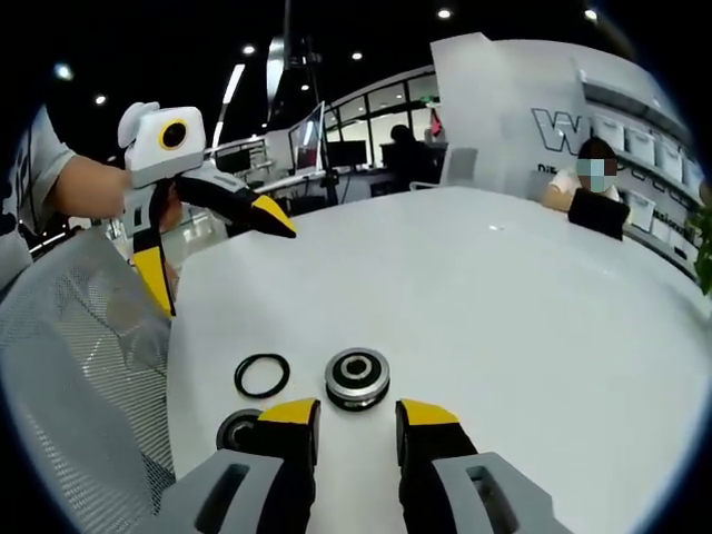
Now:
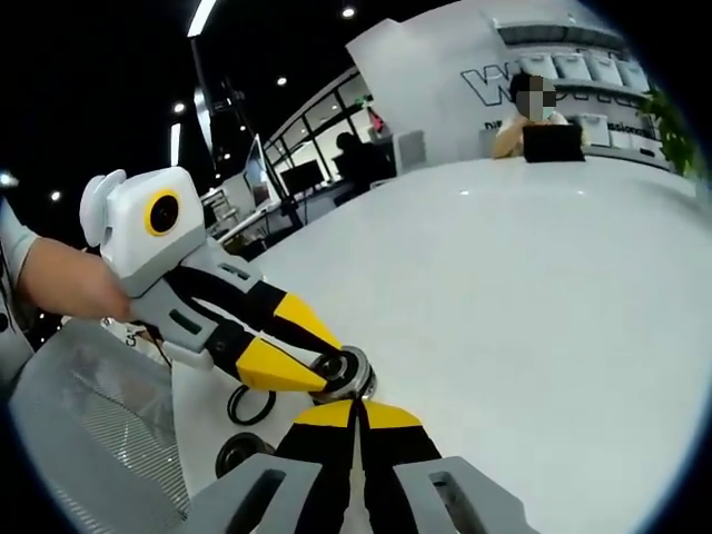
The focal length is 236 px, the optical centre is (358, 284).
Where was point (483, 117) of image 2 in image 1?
[539, 158]
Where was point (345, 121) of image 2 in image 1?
[405, 114]
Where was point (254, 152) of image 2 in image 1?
[313, 116]
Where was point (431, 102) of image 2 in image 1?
[494, 126]
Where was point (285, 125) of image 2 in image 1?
[346, 98]
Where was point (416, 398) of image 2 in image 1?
hidden
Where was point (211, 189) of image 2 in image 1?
[254, 136]
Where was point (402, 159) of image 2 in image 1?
[449, 170]
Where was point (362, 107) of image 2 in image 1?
[426, 106]
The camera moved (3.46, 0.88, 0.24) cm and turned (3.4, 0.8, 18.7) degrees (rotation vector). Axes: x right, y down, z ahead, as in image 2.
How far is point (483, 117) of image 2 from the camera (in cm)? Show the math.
Match in image 1: (539, 158)
Lens distortion: too large to triangulate
Depth ≈ 159.4 cm
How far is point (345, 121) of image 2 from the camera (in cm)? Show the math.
Match in image 1: (405, 114)
Lens distortion: too large to triangulate
Depth ≈ 301.4 cm
